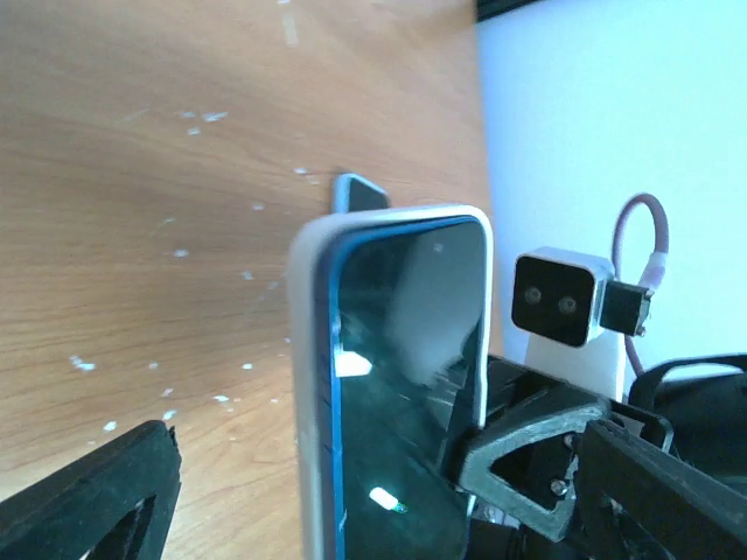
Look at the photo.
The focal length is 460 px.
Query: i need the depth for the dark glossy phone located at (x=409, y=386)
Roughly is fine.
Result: Approx. 5 in
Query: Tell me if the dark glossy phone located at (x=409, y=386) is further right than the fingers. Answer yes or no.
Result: Yes
